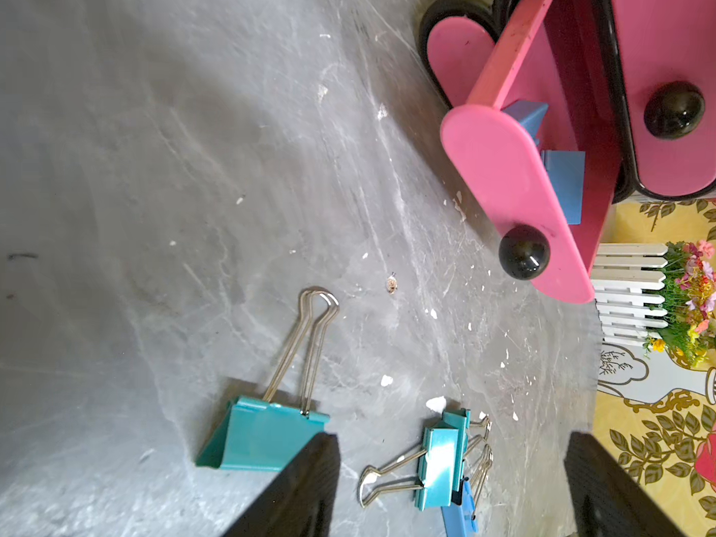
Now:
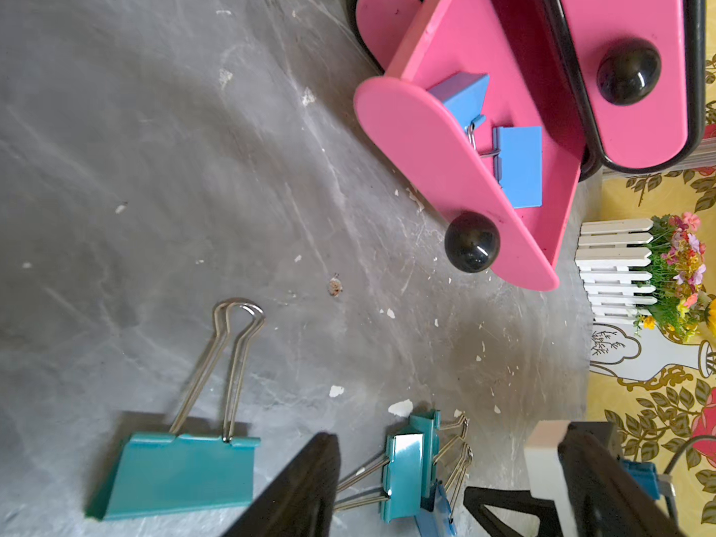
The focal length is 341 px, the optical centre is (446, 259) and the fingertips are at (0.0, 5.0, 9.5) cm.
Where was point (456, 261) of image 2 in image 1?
[509, 268]
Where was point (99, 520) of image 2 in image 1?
[207, 470]
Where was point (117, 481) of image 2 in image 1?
[226, 438]
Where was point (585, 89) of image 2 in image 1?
[629, 121]
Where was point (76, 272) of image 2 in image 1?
[205, 252]
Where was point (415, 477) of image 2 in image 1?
[448, 470]
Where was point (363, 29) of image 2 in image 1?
[431, 54]
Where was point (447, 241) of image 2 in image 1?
[501, 250]
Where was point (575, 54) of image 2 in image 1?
[624, 90]
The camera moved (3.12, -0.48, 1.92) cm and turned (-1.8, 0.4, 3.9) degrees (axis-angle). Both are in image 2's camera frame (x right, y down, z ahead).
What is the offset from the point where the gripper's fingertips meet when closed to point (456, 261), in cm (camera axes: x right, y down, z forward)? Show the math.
Match in image 1: (509, 268)
Lens distortion: small
Without the rotation = (509, 268) rotated by (1.8, -0.4, -3.9) degrees = (507, 253)
Shift in x = 507 - 456 = 51 px
Pixels from centre = 507 - 446 = 61 px
Depth = (focal length * move right - pixels from centre * move ahead) / shift = (341 * 3.12 - 61 * 1.92) / 51 = (1063.92 - 117.12) / 51 = 946.8 / 51 = 18.6 cm
Right of the camera = (x - centre x) * depth / focal length = (456 - 446) * 18.6 / 341 = 0.5 cm
Down from the camera = (y - centre y) * depth / focal length = (261 - 259) * 18.6 / 341 = 0.1 cm
From the fingertips = (right, down, depth) - fingertips = (0.5, 0.1, 18.6) - (0.0, 5.0, 9.5) = (0.5, -4.9, 9.1) cm
Would the fingertips close on that exact spot? no
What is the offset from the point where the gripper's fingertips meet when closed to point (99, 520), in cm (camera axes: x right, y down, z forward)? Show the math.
Match in image 1: (207, 470)
Lens distortion: small
Without the rotation = (207, 470) rotated by (1.8, -0.4, -3.9) degrees = (222, 472)
Shift in x = 222 - 99 = 123 px
Pixels from centre = 222 - 446 = -224 px
Depth = (focal length * move right - pixels from centre * move ahead) / shift = (341 * 3.12 - (-224) * 1.92) / 123 = (1063.92 - (-430.08)) / 123 = 1494 / 123 = 12.1 cm
Right of the camera ≈ -12.4 cm
Down from the camera ≈ 8.7 cm
From the fingertips = (right, down, depth) - fingertips = (-12.4, 8.7, 12.1) - (0.0, 5.0, 9.5) = (-12.4, 3.7, 2.6) cm
Would the fingertips close on that exact spot? no
